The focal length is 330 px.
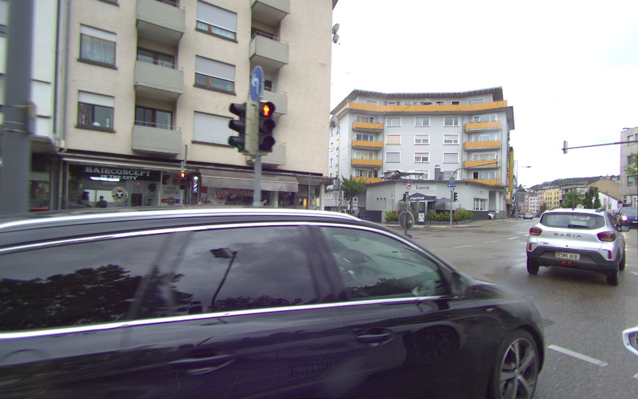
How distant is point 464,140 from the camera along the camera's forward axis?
1981 inches

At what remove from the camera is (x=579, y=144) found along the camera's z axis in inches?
913

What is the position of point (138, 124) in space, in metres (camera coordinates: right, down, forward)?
(-8.36, -3.41, 14.93)

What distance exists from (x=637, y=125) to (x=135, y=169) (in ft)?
238

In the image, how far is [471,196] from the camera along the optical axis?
37936mm

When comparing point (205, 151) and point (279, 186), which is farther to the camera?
point (279, 186)

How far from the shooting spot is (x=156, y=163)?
16.1m

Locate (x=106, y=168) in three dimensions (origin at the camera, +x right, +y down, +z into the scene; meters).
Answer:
(-10.13, -1.52, 15.43)

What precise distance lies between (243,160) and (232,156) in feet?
2.18

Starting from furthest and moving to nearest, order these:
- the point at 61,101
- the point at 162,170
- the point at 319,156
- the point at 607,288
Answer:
1. the point at 319,156
2. the point at 162,170
3. the point at 61,101
4. the point at 607,288

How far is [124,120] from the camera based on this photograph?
50.9ft

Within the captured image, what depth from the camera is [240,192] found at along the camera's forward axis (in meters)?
19.5

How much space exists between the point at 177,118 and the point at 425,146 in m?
43.1

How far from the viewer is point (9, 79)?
3.98 metres

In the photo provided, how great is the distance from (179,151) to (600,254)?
16891mm

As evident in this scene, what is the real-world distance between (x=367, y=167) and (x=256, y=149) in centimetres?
4854

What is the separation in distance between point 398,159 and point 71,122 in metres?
45.2

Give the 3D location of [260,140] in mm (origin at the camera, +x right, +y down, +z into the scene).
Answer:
(-1018, -975, 5450)

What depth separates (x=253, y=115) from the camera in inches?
222

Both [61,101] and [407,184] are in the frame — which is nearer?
[61,101]

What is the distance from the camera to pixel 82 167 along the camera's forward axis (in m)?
14.8

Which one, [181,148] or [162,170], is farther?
[162,170]

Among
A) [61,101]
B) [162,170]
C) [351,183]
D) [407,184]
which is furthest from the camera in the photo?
[351,183]
